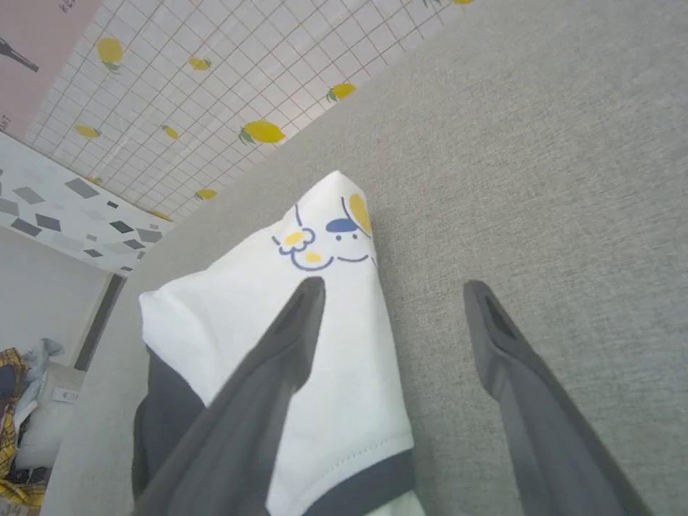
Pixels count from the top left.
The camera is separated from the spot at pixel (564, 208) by 14.5cm.
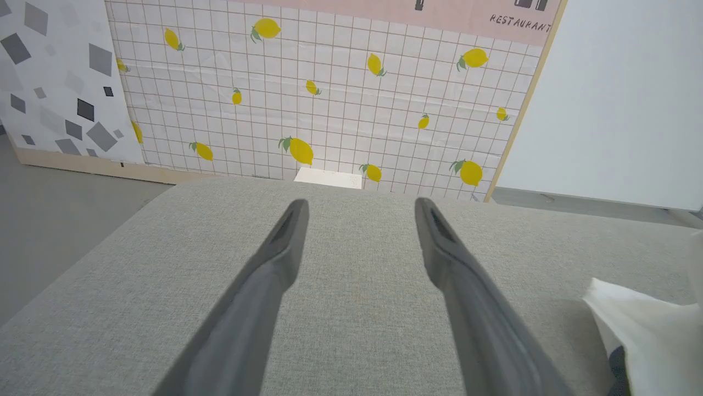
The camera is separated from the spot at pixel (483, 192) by 97.6cm.
